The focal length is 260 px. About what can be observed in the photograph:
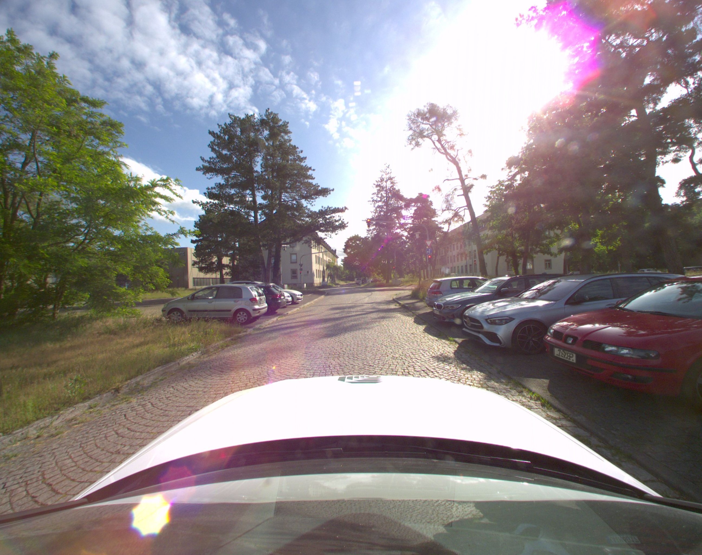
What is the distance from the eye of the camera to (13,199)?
31.1 feet

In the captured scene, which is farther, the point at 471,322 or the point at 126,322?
the point at 126,322

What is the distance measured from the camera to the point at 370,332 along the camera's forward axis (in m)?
7.51

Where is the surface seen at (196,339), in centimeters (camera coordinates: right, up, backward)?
(-411, -162, -677)

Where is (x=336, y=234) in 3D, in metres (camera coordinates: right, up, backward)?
(-2.38, 4.97, -31.92)

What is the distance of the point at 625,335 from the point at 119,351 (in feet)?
30.7

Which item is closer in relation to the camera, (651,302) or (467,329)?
(651,302)

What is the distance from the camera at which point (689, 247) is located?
2665 inches

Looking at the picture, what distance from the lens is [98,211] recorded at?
26.5 ft

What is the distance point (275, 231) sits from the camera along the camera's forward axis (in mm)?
30028

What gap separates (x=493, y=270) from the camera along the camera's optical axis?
58.2 metres

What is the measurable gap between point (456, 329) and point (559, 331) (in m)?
3.90

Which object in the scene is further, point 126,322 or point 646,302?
point 126,322

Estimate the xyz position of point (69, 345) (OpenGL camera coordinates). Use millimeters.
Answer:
(-7208, -1732, -6610)

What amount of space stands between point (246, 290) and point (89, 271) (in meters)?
4.58

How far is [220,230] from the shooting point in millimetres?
24507

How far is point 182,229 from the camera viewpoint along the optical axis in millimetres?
11641

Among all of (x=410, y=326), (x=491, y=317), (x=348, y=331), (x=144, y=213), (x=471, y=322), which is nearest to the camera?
(x=491, y=317)

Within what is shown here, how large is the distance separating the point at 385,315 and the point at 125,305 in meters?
9.97

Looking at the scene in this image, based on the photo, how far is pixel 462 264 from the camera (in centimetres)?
7512

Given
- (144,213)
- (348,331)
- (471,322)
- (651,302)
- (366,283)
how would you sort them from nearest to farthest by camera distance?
(651,302) < (471,322) < (348,331) < (144,213) < (366,283)

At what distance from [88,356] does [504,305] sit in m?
9.06

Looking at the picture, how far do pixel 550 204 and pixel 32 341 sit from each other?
57.0 ft
